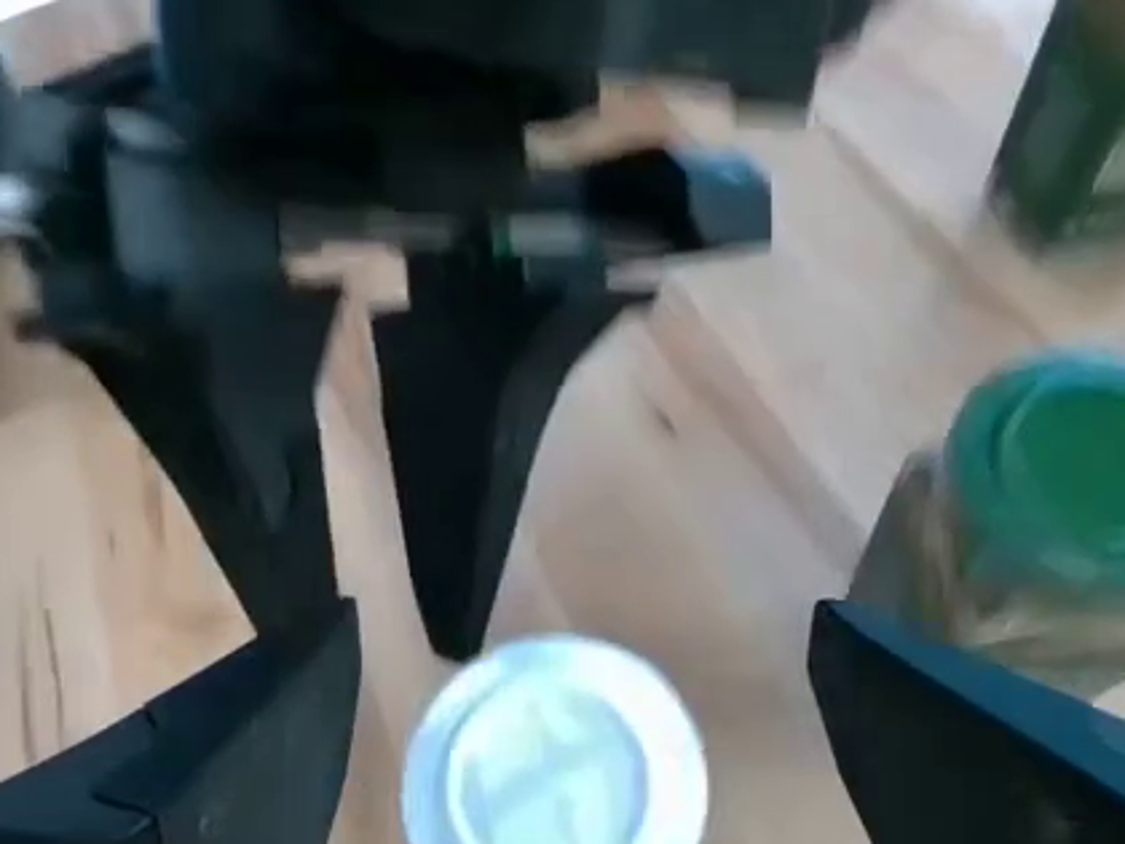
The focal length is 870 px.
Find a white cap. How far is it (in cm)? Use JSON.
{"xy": [555, 767], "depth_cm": 12.7}
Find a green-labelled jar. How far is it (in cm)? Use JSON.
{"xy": [1067, 523], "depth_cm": 13.1}
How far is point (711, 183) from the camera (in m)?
0.17
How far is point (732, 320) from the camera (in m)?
0.29
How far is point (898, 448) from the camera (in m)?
0.26
